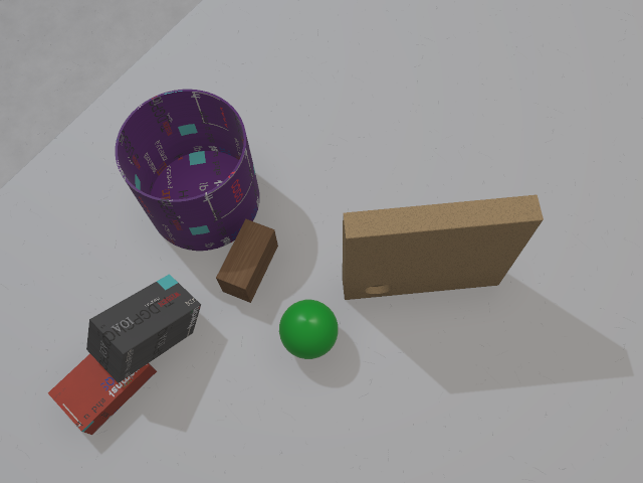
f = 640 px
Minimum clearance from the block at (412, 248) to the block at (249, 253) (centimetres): 7.7
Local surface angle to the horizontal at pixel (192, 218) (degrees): 90
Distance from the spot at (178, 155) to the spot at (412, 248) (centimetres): 31.0
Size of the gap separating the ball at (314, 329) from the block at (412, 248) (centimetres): 2.4
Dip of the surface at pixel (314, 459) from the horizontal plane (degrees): 0
